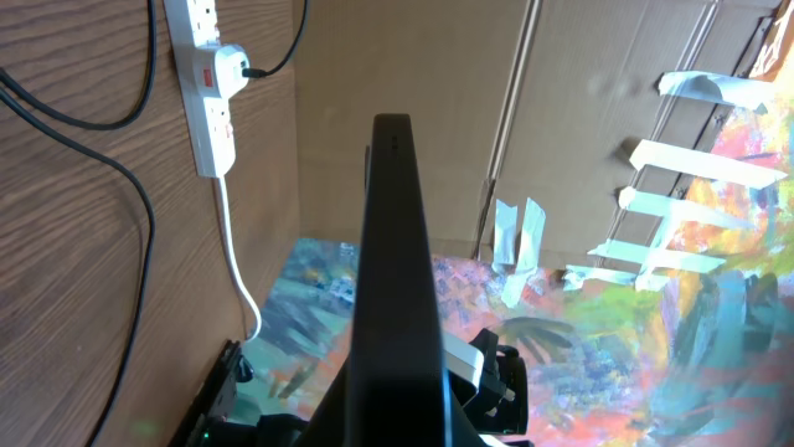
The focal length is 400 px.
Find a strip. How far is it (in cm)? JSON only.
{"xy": [622, 250], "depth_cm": 93.0}
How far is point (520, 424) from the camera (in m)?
0.29
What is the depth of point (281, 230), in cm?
83.9
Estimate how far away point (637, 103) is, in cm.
77.1
